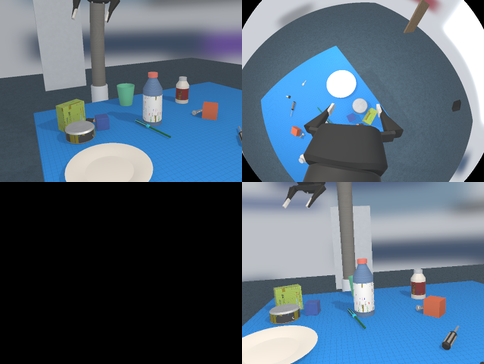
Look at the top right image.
| the box at (369, 116) along-axis offset from the fingertips | 7.4 in |
| side shift to align with the screwdriver at (328, 119) | left: 7.2 in |
| end effector to the screwdriver at (328, 119) axial | 8.1 in |
| EE-frame vertical error the box at (369, 116) | down: 6.5 in |
| the box at (369, 116) left or right of hand | right |
| lateral correction for the plate | left |
| Up or down in image to aim the gripper at the screwdriver at (328, 119) | down |
| end effector to the plate axial | 14.0 in |
